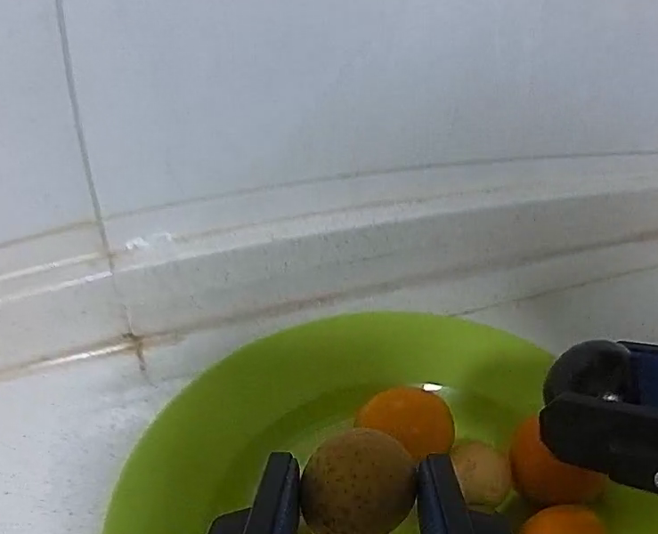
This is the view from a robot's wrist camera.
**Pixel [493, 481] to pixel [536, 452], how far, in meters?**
It comes to 0.019 meters.

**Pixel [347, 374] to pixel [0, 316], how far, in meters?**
It comes to 0.162 meters.

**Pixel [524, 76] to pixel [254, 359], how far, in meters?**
It comes to 0.189 meters.

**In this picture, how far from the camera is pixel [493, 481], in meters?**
0.173 meters or so.

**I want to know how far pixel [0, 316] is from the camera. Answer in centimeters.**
The camera is 22.0 centimeters from pixel [0, 316].

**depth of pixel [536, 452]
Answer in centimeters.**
The camera is 17.5 centimeters from pixel [536, 452].

